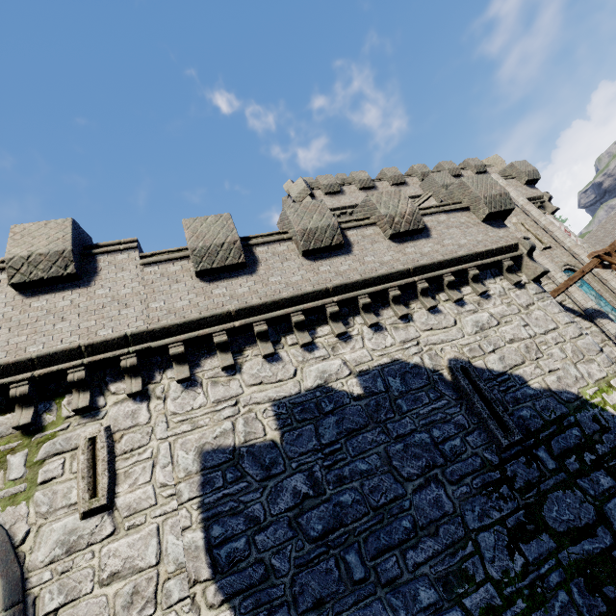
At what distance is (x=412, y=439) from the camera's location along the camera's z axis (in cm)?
696

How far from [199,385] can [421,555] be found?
18.3 feet

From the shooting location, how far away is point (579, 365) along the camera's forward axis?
28.5ft

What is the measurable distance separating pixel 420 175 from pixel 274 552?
27.6 metres

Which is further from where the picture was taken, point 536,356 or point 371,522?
point 536,356

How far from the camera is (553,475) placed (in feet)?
22.6

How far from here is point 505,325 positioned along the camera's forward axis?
917 cm

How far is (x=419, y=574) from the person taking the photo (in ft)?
18.4

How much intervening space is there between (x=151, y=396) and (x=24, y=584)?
328 cm

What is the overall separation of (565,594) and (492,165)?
3297cm

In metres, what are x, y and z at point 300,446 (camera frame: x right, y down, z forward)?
(-0.15, 2.96, 6.60)

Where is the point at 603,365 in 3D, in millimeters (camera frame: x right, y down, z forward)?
(8411, 1633, 8781)

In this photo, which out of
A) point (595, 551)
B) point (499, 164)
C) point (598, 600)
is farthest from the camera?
point (499, 164)

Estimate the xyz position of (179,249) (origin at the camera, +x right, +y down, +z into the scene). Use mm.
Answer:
(-3624, -1642, 8688)

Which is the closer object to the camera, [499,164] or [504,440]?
[504,440]

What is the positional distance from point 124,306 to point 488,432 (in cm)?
913

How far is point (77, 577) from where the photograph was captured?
502 cm

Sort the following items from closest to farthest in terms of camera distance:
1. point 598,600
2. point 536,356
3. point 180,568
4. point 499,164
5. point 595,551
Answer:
point 180,568 < point 598,600 < point 595,551 < point 536,356 < point 499,164

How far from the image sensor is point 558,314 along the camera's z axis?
9703mm

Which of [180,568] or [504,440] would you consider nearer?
[180,568]

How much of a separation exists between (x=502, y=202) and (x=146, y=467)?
1337 centimetres

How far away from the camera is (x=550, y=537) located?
20.3 feet

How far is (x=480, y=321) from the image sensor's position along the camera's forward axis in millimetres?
9141
